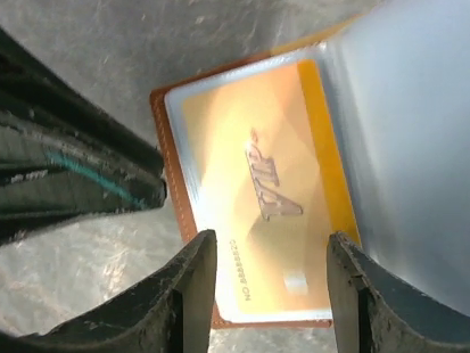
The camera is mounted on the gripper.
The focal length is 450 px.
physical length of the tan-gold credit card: 9.1 cm
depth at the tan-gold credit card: 15.5 cm
